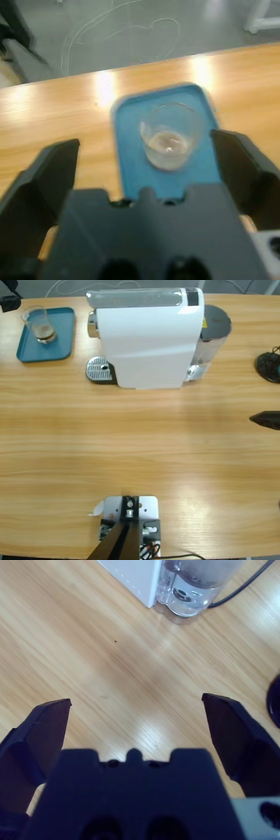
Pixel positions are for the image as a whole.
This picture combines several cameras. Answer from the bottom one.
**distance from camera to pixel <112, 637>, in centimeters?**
28.4

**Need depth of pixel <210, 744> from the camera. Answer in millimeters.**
284

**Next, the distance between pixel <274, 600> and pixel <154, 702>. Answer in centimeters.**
26.3

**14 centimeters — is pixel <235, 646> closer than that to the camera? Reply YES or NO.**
NO

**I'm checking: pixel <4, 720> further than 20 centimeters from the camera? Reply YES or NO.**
YES

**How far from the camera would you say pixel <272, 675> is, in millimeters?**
292

